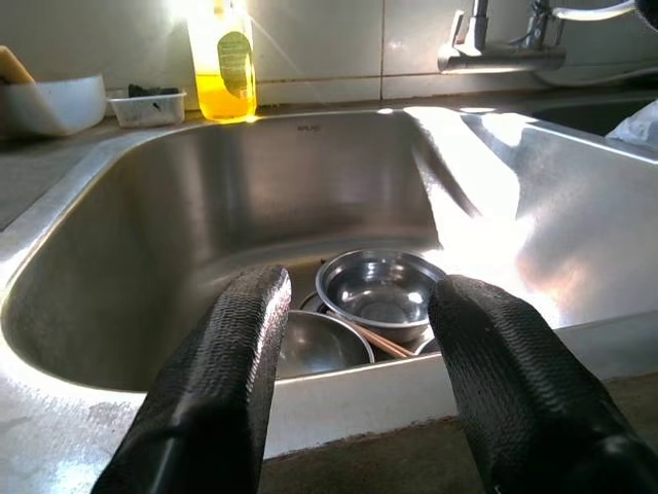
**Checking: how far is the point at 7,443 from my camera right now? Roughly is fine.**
around 4 in

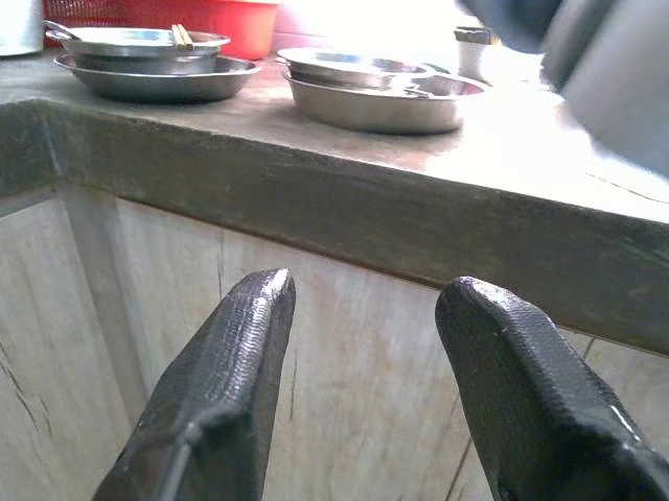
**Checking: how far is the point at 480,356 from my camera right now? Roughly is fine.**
around 3 in

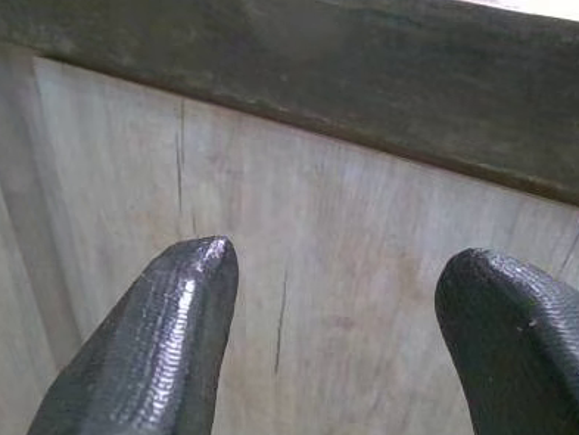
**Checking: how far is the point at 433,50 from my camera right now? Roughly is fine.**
around 11 in

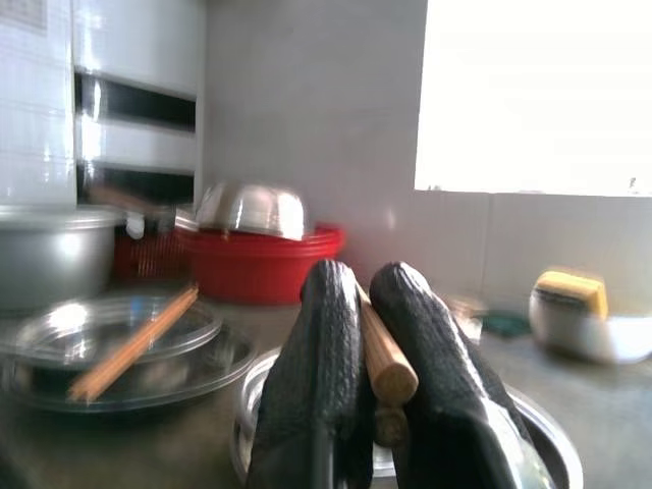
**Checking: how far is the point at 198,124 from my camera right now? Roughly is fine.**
around 41 in

